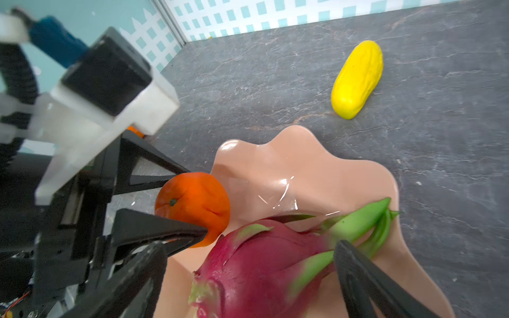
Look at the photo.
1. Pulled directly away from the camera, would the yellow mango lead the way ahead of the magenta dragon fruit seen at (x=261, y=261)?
Yes
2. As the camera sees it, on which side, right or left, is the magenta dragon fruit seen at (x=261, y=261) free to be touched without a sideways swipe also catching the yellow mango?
Left
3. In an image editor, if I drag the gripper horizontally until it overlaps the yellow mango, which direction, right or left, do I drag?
Right
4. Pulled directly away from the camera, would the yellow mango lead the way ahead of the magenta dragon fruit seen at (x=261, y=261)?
Yes
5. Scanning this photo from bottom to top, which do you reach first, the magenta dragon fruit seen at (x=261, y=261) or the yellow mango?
The magenta dragon fruit
